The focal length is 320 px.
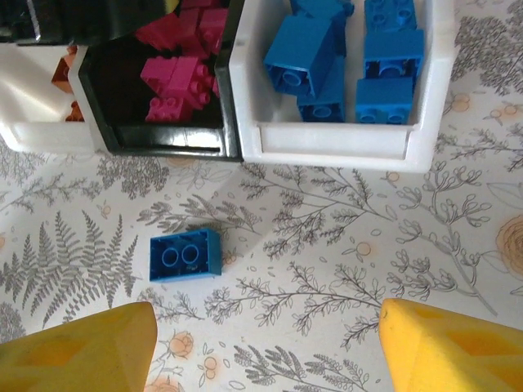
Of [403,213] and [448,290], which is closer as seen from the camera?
[448,290]

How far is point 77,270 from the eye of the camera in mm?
273

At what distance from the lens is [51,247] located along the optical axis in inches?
11.37

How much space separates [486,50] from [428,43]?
0.327 ft

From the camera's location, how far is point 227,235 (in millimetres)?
244

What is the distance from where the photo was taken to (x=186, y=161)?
27.6 cm

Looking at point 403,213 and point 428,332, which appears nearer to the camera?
point 428,332

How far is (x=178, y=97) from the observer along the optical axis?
272mm

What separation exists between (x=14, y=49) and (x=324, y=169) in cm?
30.3

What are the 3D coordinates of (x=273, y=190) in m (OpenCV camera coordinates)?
(0.007, -0.005, 0.245)

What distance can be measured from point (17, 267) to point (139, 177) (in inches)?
5.69

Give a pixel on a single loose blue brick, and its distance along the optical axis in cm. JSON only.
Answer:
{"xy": [185, 255], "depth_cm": 22.7}

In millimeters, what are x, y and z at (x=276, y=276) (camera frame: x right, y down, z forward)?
(8, 57, 224)

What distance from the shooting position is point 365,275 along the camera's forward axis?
20.8 cm

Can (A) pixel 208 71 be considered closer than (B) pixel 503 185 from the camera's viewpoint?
No

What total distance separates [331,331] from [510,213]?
0.437 feet

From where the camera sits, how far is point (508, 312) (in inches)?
7.09

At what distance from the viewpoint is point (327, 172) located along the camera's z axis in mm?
237
